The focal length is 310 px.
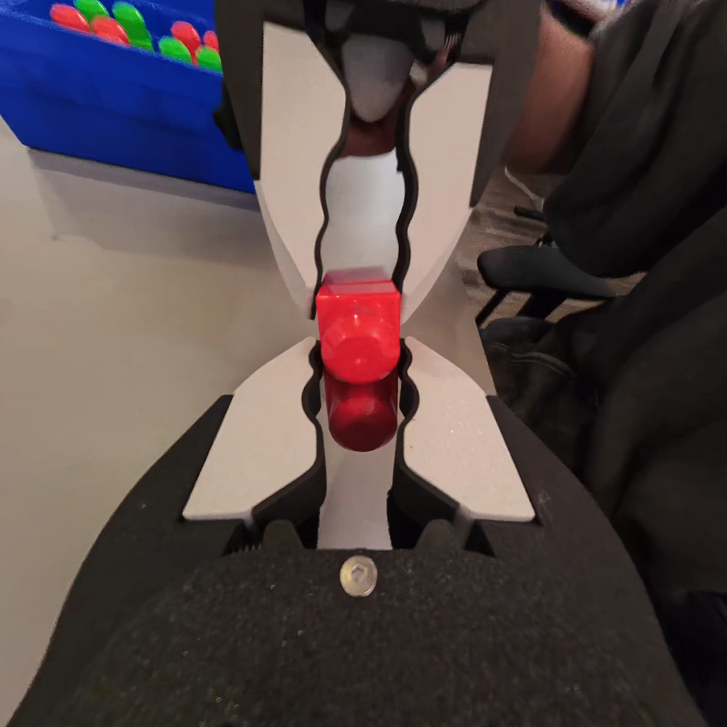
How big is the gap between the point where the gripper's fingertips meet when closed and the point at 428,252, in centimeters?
4.9

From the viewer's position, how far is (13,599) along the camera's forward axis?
144 mm

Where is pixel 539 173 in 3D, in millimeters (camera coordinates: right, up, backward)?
(177, 192, -307)

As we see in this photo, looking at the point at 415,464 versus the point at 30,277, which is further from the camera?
the point at 30,277

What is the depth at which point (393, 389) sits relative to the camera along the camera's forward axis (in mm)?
124

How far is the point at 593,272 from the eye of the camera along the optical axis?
0.356 meters

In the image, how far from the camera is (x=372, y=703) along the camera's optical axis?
3.7cm

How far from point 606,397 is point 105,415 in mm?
427

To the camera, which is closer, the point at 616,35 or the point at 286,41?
the point at 286,41

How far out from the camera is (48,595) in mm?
147

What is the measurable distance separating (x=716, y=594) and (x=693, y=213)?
304mm

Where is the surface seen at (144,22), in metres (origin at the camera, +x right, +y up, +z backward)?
(-0.254, 0.394, -0.353)

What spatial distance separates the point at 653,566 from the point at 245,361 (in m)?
0.369

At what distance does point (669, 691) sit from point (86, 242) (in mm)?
377

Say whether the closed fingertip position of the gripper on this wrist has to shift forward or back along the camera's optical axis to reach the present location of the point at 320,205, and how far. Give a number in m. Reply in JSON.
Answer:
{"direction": "back", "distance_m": 0.032}

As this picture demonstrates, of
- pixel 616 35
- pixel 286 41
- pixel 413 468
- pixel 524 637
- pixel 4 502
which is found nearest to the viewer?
pixel 524 637

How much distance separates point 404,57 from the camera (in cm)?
11.2

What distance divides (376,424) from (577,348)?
0.404 m

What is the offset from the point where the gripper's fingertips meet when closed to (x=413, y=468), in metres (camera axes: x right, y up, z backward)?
(0.013, -0.034, 0.072)

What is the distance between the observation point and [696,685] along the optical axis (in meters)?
0.234

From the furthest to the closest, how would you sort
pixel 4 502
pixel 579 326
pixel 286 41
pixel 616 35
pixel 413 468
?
1. pixel 579 326
2. pixel 616 35
3. pixel 4 502
4. pixel 286 41
5. pixel 413 468

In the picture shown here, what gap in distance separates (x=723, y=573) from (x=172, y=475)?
0.340 meters

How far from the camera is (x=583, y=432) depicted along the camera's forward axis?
351 mm

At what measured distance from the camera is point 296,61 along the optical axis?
0.308 ft

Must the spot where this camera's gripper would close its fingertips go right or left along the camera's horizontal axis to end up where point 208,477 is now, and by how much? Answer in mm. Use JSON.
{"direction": "left", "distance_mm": 34}

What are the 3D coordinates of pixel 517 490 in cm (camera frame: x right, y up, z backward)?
(3.3, -2.7, -6.6)

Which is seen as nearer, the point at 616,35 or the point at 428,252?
the point at 428,252
